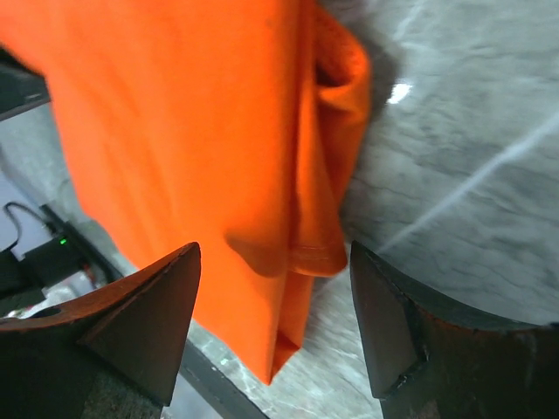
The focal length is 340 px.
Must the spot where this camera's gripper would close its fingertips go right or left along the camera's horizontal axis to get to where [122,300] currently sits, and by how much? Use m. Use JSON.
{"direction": "left", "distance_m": 0.035}

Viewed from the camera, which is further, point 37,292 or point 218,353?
point 37,292

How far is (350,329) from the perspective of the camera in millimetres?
180

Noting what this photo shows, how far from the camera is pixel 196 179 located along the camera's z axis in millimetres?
154

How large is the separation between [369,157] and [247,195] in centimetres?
4.8

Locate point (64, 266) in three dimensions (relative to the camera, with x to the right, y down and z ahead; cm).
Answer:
(-32.1, 8.5, 49.1)

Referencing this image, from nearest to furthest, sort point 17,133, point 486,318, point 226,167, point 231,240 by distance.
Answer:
point 486,318 → point 226,167 → point 231,240 → point 17,133

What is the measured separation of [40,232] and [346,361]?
61.9 centimetres

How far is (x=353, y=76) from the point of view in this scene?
100mm

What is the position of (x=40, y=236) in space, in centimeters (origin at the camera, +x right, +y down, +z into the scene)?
(-43.4, 5.2, 60.0)

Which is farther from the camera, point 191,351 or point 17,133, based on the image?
point 17,133

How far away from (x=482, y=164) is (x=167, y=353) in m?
0.112

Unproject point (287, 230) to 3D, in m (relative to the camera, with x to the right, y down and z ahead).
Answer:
(0.000, 0.009, 0.132)

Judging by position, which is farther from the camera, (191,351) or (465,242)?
(191,351)

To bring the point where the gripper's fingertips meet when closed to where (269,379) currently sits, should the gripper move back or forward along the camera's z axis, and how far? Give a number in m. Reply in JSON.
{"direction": "forward", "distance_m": 0.049}

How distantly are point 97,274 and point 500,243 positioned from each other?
0.525 meters

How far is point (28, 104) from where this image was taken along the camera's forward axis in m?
0.236

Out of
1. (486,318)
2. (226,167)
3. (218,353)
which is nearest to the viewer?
(486,318)

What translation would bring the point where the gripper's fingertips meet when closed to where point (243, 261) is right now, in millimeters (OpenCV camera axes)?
(-15, 6, 9)

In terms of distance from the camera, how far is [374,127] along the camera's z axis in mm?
117

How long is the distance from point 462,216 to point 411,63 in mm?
51

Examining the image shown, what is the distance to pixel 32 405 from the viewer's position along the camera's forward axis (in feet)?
0.187

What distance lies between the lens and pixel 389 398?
0.301 ft

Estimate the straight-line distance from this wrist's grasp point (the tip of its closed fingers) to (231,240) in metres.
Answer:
0.022

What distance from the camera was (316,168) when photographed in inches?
4.47

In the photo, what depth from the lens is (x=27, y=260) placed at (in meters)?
0.473
